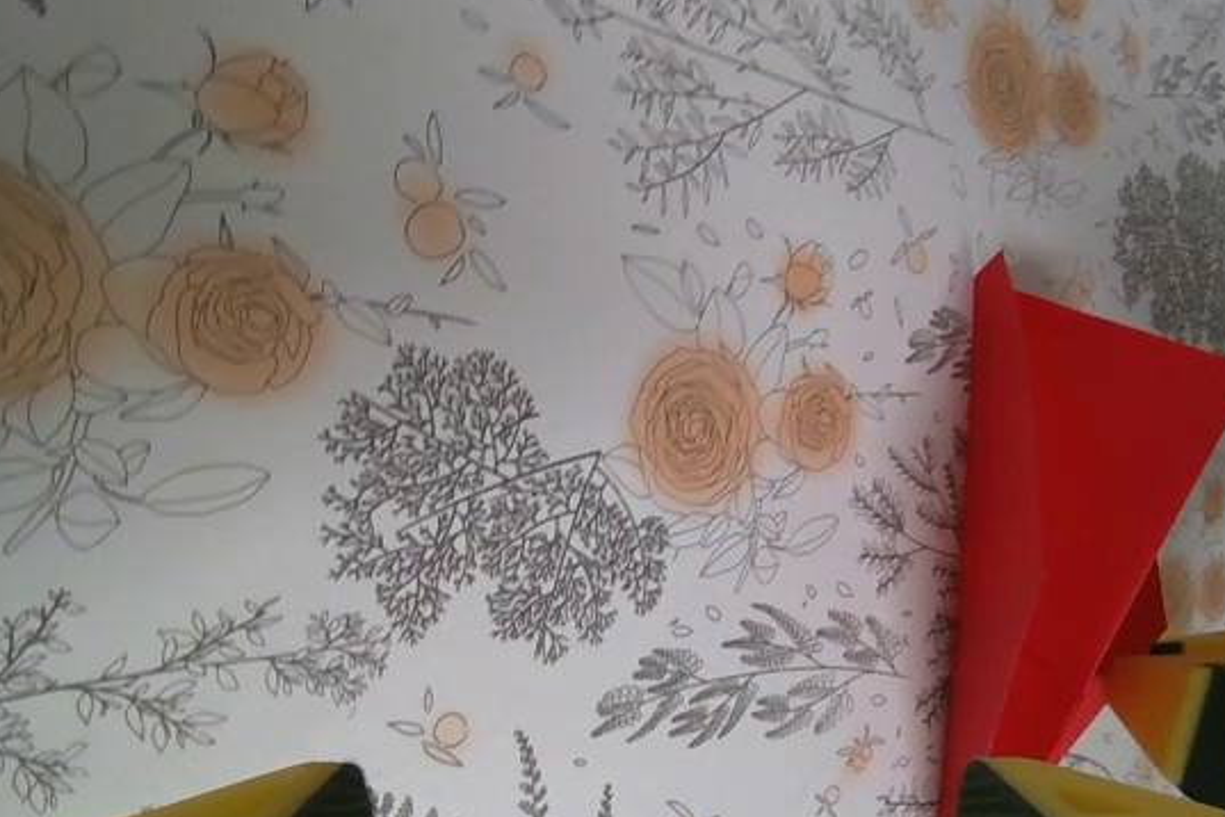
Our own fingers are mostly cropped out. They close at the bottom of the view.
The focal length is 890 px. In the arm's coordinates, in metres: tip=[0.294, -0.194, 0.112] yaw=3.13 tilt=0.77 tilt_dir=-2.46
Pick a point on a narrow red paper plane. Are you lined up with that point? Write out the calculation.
Narrow red paper plane: at (1098, 416)
Where the gripper would land if it went straight down: (359, 660)
Error right in the image ≈ 0.195 m
Error up in the image ≈ 0.050 m
Image right, in the arm's axes = (cos(yaw), sin(yaw)) = (cos(3.13), sin(3.13)) = (-1.000, 0.012)
Image up, in the arm's axes = (-sin(yaw), cos(yaw)) = (-0.012, -1.000)
Move = error right × image right + error up × image up = 0.195 × (-1.000, 0.012) + 0.050 × (-0.012, -1.000) = (-0.196, -0.048) m
New position = tip + move = (0.294, -0.194) + (-0.196, -0.048) = (0.098, -0.242) m
Distance to move = √((-0.196)² + (-0.048)²) = 0.202 m
Lined up (within 0.02 m)? 0.202 ≥ 0.02, so no
